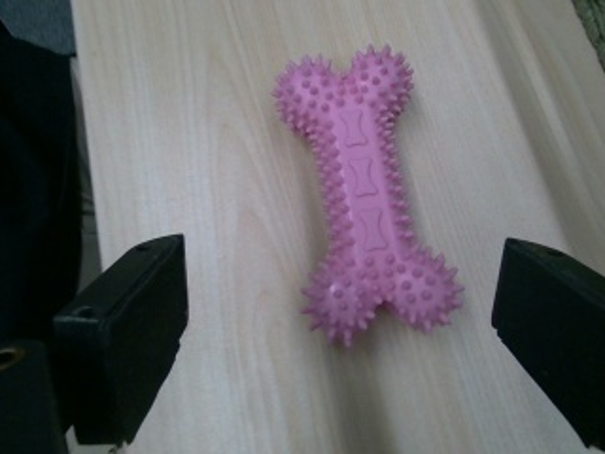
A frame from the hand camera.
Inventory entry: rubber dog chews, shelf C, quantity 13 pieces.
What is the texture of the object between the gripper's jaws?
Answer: It is covered in small bumps and spikes, with a smoother strip along the middle.
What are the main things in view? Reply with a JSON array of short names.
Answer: ["pink bone-shaped toy", "black gripper jaws"]
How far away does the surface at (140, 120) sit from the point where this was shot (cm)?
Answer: approximately 20 cm
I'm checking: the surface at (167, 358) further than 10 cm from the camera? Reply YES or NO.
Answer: NO
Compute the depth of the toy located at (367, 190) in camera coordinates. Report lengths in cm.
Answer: approximately 15 cm
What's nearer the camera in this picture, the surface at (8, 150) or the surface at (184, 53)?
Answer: the surface at (184, 53)
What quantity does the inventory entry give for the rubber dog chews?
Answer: The entry gives a quantity of 13 pieces.
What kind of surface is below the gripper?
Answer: It is a pale surface with a wood-grain look.
